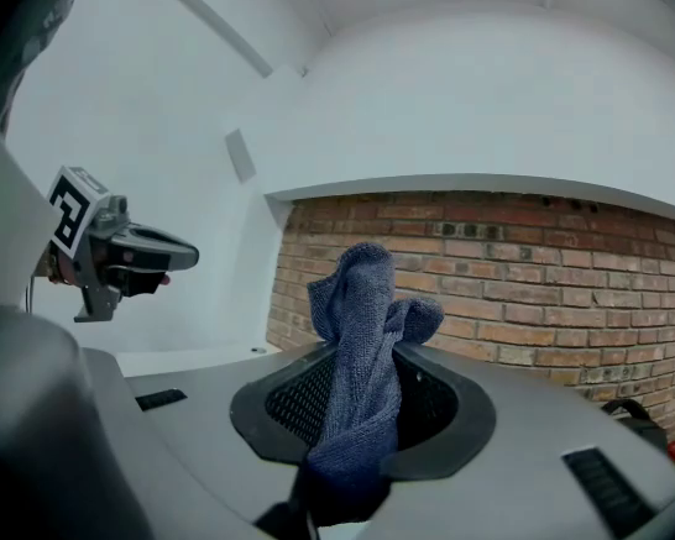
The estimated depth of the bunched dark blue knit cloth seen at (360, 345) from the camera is 93 millimeters.
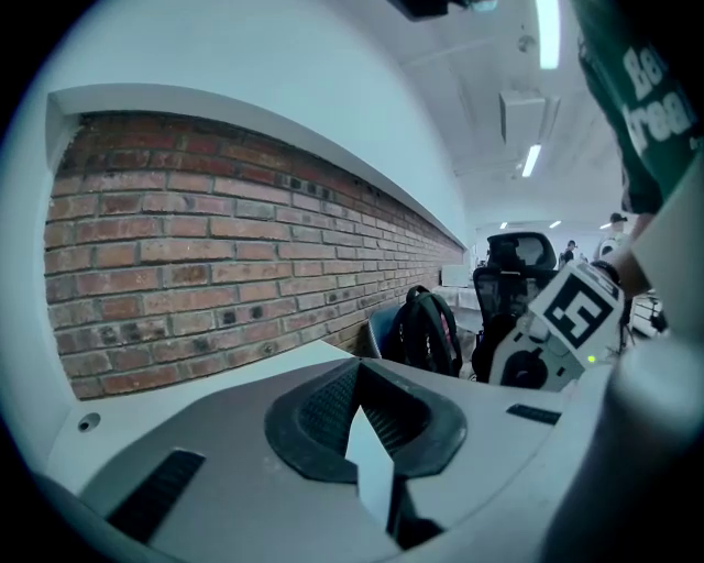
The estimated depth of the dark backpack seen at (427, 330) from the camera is 586 millimeters.
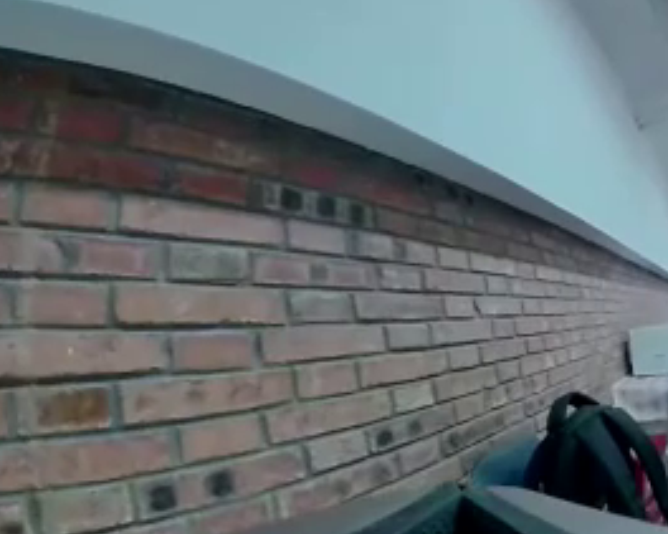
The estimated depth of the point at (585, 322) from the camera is 1277 millimeters.
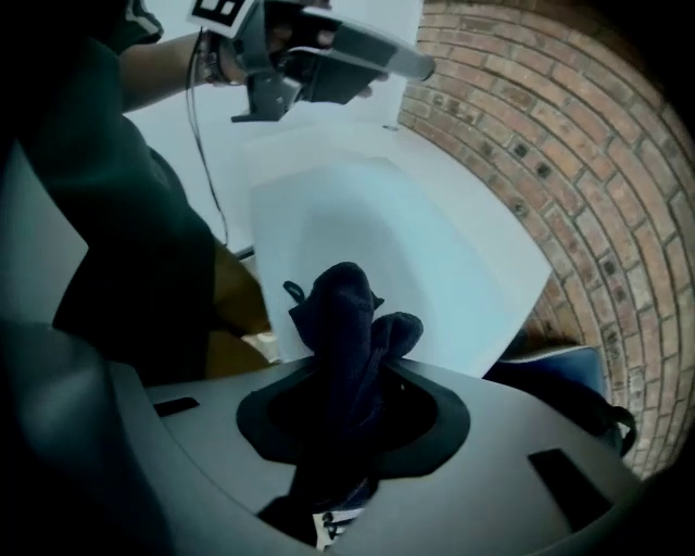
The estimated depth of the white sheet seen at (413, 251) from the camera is 177 millimeters.
